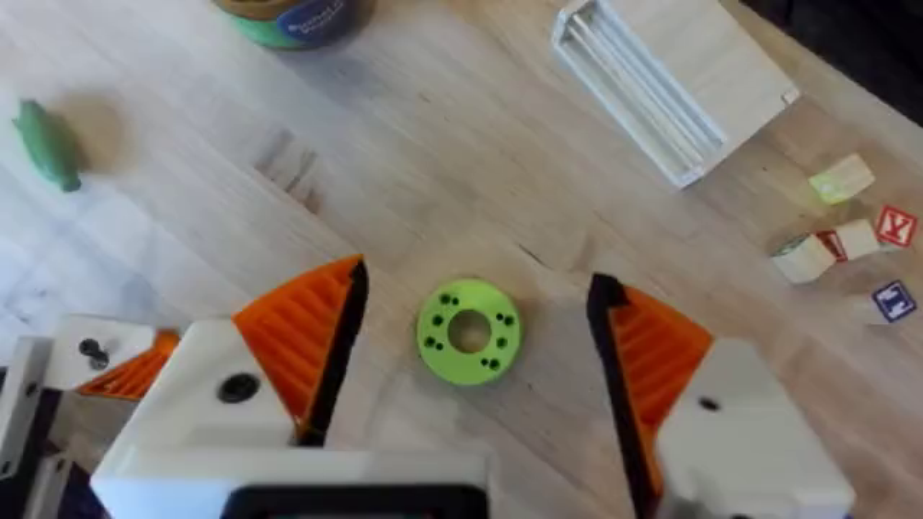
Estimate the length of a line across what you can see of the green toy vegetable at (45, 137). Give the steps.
Physical size ≈ 9.0 cm
Opposite edges: (20, 100), (78, 187)
Apparent size = √((78 − 20)² + (187 − 100)²) = 105 px
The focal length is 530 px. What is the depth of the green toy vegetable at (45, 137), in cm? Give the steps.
Depth = focal length × physical size ÷ apparent size = 530 × 9.0 ÷ 105 = 45.4 cm
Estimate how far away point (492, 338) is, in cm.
44.4
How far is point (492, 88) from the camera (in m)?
0.492
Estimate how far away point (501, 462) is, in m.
0.450
